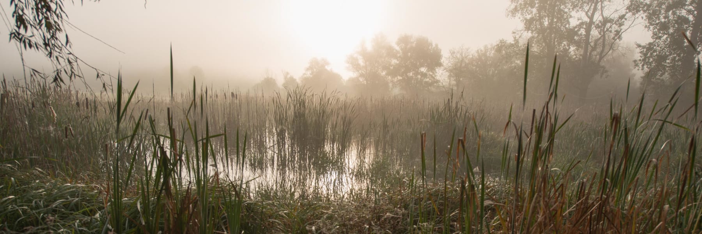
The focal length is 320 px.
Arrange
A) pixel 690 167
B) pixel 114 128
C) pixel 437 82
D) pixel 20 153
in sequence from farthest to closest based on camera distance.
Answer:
pixel 437 82 → pixel 114 128 → pixel 20 153 → pixel 690 167

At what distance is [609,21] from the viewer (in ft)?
50.8

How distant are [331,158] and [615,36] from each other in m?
17.6

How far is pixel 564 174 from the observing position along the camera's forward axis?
5.86 ft

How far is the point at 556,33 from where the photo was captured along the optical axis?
16.4 metres

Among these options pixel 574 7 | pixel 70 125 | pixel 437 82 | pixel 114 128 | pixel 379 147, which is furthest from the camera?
pixel 437 82

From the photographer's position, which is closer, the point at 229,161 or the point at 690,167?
the point at 690,167

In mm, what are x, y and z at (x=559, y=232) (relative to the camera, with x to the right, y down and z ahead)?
(833, 463, 1296)

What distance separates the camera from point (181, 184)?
1.31m

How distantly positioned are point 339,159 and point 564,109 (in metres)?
11.3

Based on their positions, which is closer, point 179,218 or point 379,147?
point 179,218

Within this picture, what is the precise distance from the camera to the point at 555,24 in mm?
16391

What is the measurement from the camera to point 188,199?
49.9 inches

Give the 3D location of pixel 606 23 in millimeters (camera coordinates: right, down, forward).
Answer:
(12334, -4507, 15609)

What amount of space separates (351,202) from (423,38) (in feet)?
90.8

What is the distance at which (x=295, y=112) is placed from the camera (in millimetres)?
4625

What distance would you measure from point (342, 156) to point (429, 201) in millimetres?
2286

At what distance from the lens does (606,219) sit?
1481 mm

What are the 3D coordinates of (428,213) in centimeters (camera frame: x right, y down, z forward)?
(61, 75, 253)

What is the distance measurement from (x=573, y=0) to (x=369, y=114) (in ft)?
44.4

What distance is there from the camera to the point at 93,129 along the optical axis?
14.0ft

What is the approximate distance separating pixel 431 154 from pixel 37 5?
16.3 ft

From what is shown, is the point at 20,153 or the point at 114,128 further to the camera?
the point at 114,128
